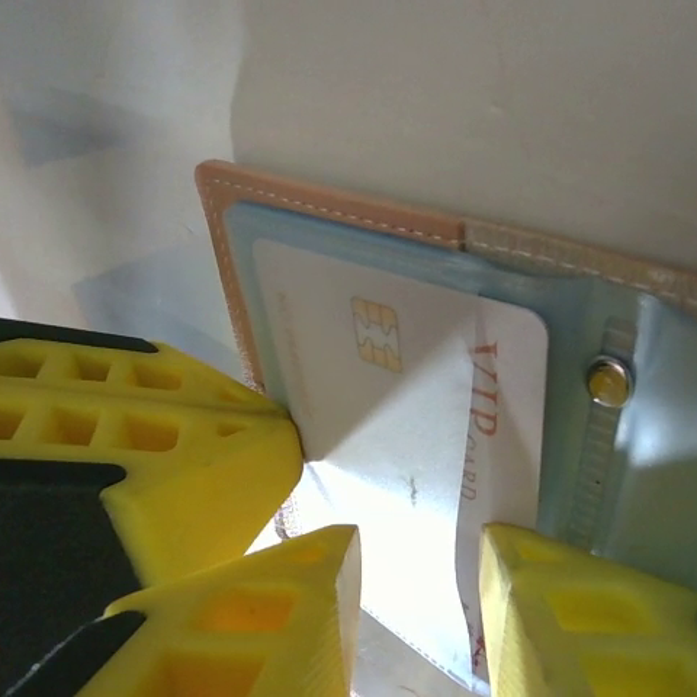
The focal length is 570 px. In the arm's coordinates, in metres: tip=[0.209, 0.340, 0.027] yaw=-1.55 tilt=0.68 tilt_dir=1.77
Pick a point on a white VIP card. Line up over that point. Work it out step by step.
White VIP card: pixel (411, 381)
Spot straight below the gripper: (453, 520)
Offset right in the picture ≈ -0.009 m
Offset up in the picture ≈ 0.025 m
Picture right, in the arm's axes = (cos(yaw), sin(yaw)) = (cos(-1.55), sin(-1.55)) = (0.021, -1.000)
Picture up, in the arm's axes = (-sin(yaw), cos(yaw)) = (1.000, 0.021)
Move = offset right · picture right + offset up · picture up = -0.009 · (0.021, -1.000) + 0.025 · (1.000, 0.021) = (0.025, 0.010) m
New position = tip + move = (0.209, 0.340) + (0.025, 0.010) = (0.234, 0.350) m
Length of the move = √(0.025² + 0.010²) = 0.027 m
Already lined up (within 0.02 m)? 0.027 ≥ 0.02, so no
